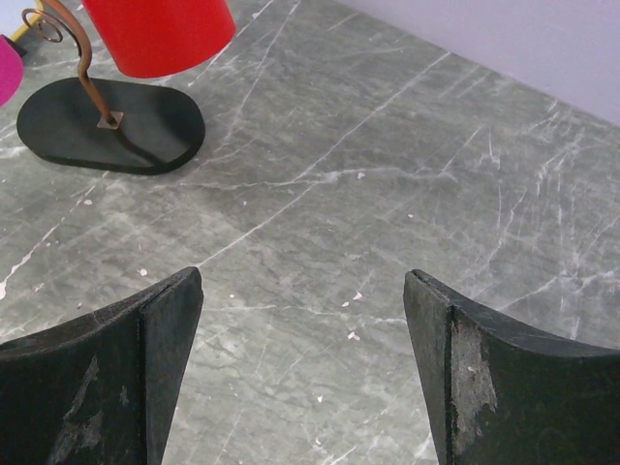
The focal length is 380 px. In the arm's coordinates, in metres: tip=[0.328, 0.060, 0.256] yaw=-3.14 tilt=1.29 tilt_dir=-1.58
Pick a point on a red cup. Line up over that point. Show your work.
Red cup: pixel (153, 38)
Spot straight below the gripper: (305, 347)
Offset right in the picture ≈ -0.093 m
Offset up in the picture ≈ 0.146 m
Picture right, in the arm's axes = (cos(yaw), sin(yaw)) = (cos(-3.14), sin(-3.14)) = (-1.000, -0.002)
Picture up, in the arm's axes = (-sin(yaw), cos(yaw)) = (0.002, -1.000)
Move = offset right × picture right + offset up × picture up = -0.093 × (-1.000, -0.002) + 0.146 × (0.002, -1.000) = (0.093, -0.146) m
Target = tip + move = (0.328, 0.060) + (0.093, -0.146) = (0.421, -0.086) m
Distance to move = √(0.093² + (-0.146)²) = 0.173 m
Already lined up (within 0.02 m)? 0.173 ≥ 0.02, so no
